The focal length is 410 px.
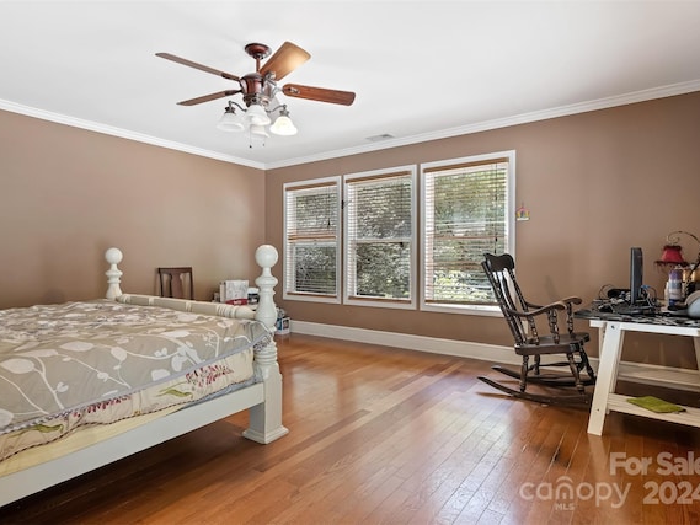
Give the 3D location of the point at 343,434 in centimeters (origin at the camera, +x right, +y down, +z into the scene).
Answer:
(-4, 102, 242)

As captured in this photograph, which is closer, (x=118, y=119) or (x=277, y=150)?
(x=118, y=119)

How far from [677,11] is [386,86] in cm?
178

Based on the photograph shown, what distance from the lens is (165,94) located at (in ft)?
10.9

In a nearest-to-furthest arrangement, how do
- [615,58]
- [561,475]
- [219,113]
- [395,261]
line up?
1. [561,475]
2. [615,58]
3. [219,113]
4. [395,261]

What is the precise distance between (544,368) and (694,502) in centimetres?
209

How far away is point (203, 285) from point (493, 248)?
343cm

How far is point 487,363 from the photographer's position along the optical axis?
4.00 meters

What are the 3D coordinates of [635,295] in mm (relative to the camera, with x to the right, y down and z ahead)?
(1878, 219, 2733)

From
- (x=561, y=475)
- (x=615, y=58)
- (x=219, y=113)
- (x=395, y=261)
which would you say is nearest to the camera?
(x=561, y=475)

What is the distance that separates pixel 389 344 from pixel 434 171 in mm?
2011

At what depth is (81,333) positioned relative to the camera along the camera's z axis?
1.90 metres

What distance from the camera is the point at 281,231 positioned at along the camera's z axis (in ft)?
18.8

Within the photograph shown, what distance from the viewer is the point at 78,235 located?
12.9 feet

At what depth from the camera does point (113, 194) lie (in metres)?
4.21

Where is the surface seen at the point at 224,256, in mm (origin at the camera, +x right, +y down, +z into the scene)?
(-1633, -80, 5305)

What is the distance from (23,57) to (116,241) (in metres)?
1.92

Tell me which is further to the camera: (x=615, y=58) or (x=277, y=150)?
(x=277, y=150)

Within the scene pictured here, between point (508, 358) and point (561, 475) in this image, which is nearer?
point (561, 475)

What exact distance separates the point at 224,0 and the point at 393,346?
3661 millimetres

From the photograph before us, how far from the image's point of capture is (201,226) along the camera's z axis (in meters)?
5.03

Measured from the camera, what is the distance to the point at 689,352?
3.20 m

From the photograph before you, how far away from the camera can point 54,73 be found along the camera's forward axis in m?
2.95
